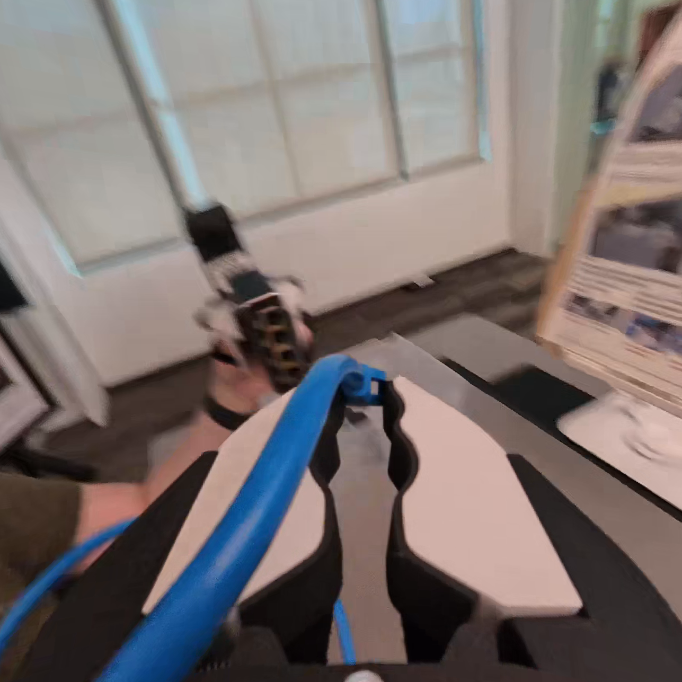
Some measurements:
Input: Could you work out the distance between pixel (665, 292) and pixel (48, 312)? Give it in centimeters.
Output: The distance from pixel (665, 292) to pixel (48, 312) is 291.1 cm.
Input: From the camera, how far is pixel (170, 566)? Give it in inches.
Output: The range from the camera to pixel (170, 566) is 2.6 in.
